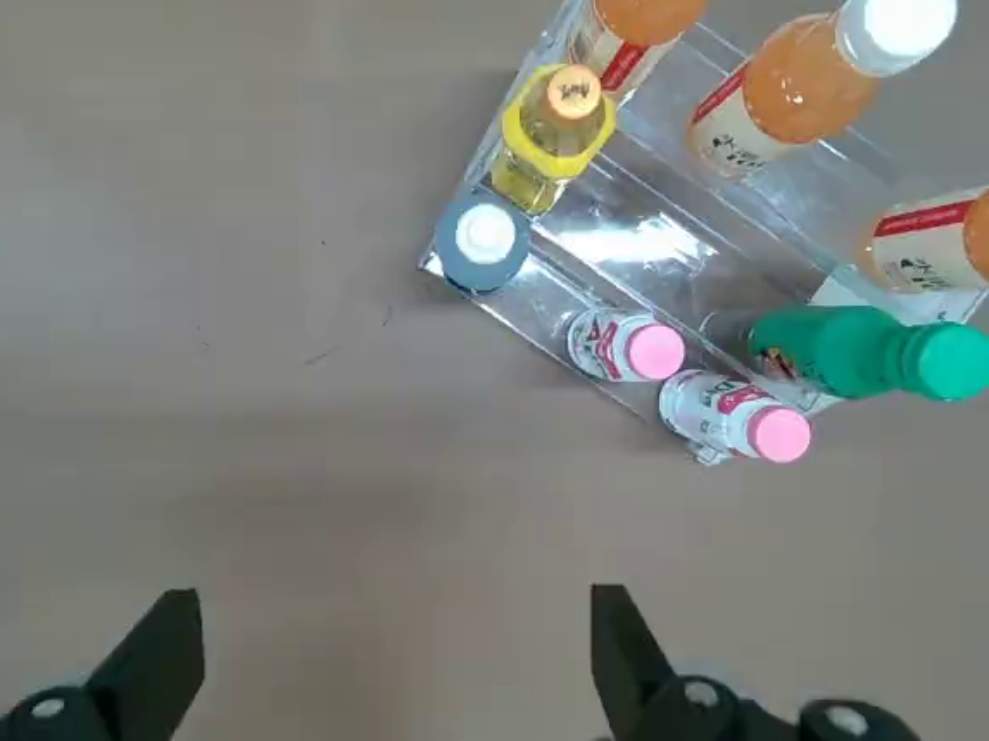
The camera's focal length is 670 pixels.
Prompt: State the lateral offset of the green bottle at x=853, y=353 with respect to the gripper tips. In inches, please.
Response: 10.9 inches right.

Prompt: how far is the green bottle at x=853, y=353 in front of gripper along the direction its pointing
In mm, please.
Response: About 283 millimeters.

